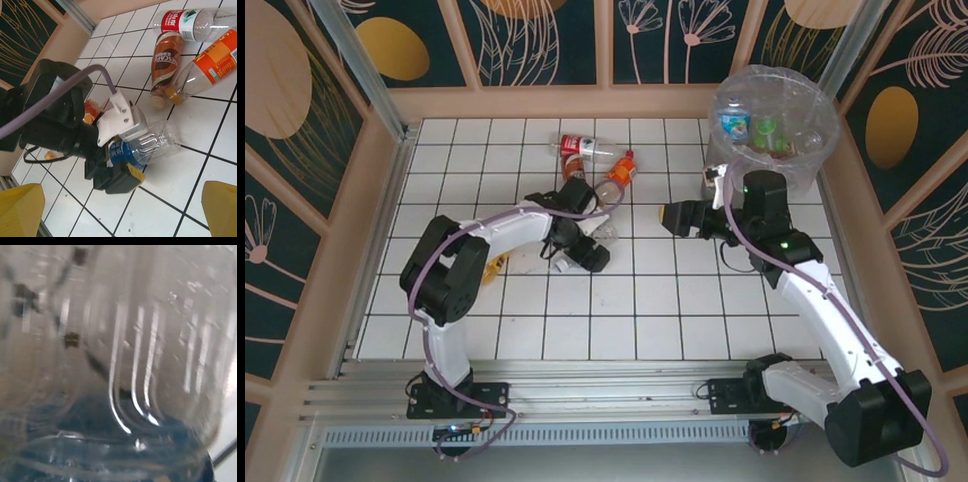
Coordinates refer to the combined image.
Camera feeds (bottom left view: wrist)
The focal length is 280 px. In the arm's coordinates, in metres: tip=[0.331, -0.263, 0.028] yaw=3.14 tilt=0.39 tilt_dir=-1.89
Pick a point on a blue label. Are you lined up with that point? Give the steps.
Blue label: at (95, 458)
Where the gripper would land: (118, 430)
Error right in the picture ~ -0.008 m
Error up in the picture ~ -0.005 m
Picture right, in the arm's axes = (cos(yaw), sin(yaw)) = (cos(3.14), sin(3.14)) = (-1.000, 0.002)
Picture up, in the arm's axes = (-sin(yaw), cos(yaw)) = (-0.002, -1.000)
Move = error right * picture right + error up * picture up = -0.008 * (-1.000, 0.002) + (-0.005) * (-0.002, -1.000) = (0.008, 0.005) m
Goal = tip + move = (0.331, -0.263) + (0.008, 0.005) = (0.339, -0.258) m
Length of the move = sqrt(0.008**2 + 0.005**2) = 0.009 m
Lined up (within 0.02 m)? 0.009 < 0.02, so yes
